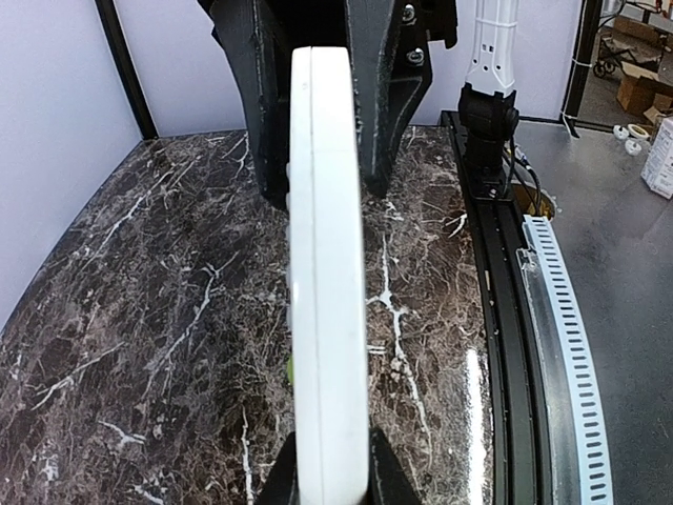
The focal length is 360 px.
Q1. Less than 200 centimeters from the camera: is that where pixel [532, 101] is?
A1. yes

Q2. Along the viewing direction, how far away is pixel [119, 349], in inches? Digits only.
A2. 15.2

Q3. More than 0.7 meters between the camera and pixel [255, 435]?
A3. no

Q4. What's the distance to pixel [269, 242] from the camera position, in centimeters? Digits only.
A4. 48.6

